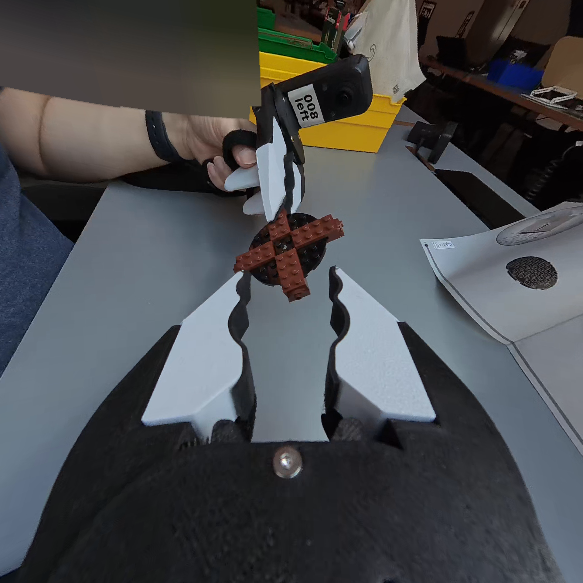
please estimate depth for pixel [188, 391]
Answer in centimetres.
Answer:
6.8 centimetres
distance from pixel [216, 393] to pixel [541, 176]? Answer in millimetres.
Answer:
2041 millimetres
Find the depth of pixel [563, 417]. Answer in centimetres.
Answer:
21.2 centimetres
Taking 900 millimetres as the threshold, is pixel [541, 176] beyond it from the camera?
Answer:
yes
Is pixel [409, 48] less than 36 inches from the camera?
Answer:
yes
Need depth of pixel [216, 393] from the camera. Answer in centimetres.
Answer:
6.7 centimetres
